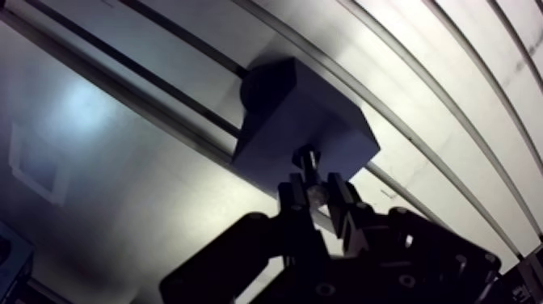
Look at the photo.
Q: Of the grey block at pixel (299, 113) and pixel (338, 99), which one is farther from the camera? Reply in plain English.
A: Between pixel (338, 99) and the grey block at pixel (299, 113), the more distant from the lens is pixel (338, 99).
Q: Which is more close to camera, pixel (499, 120) or pixel (501, 186)? Reply in plain English.
A: Of pixel (499, 120) and pixel (501, 186), the one in front from the camera's view is pixel (499, 120).
Q: Depth estimate for pixel (61, 252), please. Reply in plain English.
A: Pixel (61, 252) sits 39.6 cm from the camera.
Q: Find the depth of pixel (204, 148). Reply in plain English.
A: The camera sees pixel (204, 148) at a depth of 28.4 cm.
Q: From the camera, how far is pixel (177, 95)? Reply in plain English.
A: The distance between the camera and pixel (177, 95) comes out to 26.8 cm.
Q: Please tell me the depth of pixel (425, 121) as seen from the camera. Reply in plain English.
A: From the lens, pixel (425, 121) is about 25.8 cm away.
Q: Please determine how far apart pixel (499, 120) and the grey block at pixel (299, 113) are. Reply in plain English.
A: Between pixel (499, 120) and the grey block at pixel (299, 113), the distance is 22.9 cm.
